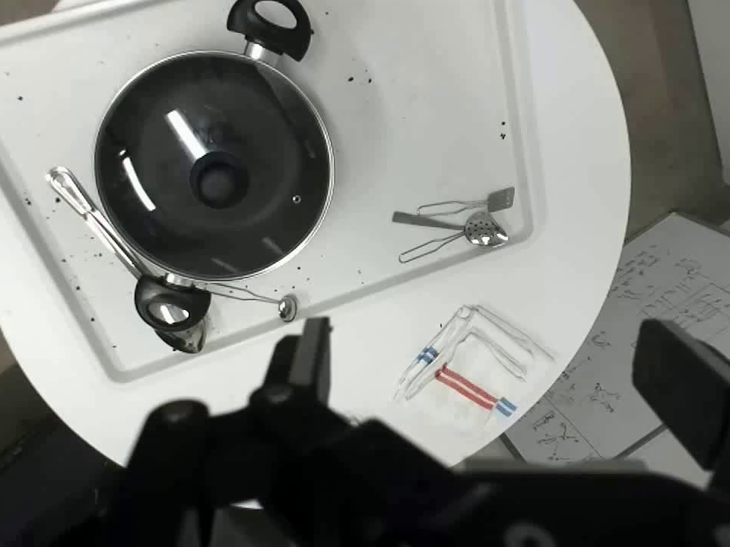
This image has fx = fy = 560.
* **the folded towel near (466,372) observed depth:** 89.3 cm
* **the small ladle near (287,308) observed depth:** 79.0 cm
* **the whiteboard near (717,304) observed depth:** 141.5 cm
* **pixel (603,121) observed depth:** 79.3 cm
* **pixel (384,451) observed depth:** 9.1 cm
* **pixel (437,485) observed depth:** 8.3 cm
